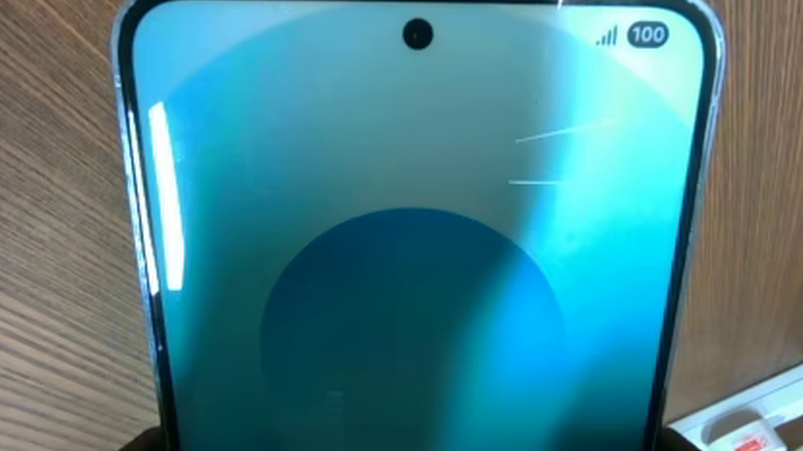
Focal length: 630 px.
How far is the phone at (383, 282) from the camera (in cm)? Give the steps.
Real size ≈ 6.8 cm
Endpoints: (142, 282), (680, 282)
Size in pixels = 680 - 142 = 538 px
Depth = focal length × real size / size in pixels = 630 × 6.8 / 538 = 8.0 cm
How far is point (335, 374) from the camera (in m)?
0.083
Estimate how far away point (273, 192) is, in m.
0.075
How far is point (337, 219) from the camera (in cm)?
7.7
